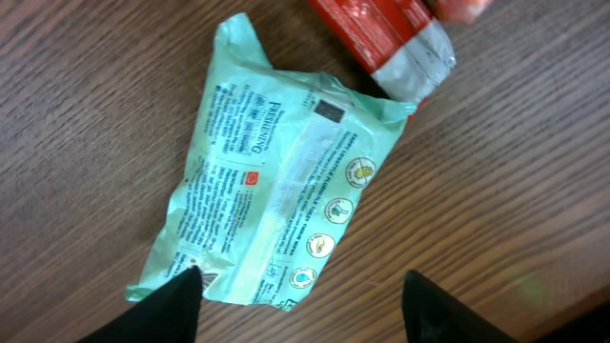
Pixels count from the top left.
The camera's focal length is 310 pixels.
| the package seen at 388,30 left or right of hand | right |
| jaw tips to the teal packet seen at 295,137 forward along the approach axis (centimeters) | 2.9 |
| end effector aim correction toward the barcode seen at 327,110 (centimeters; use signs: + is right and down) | +0.9, -4.6 |
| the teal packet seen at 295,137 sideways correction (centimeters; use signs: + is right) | -0.2 |
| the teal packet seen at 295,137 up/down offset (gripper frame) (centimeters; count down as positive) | -3.7 |
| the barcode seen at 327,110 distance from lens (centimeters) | 10.4 |
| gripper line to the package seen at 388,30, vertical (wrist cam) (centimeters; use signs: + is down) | -7.1 |
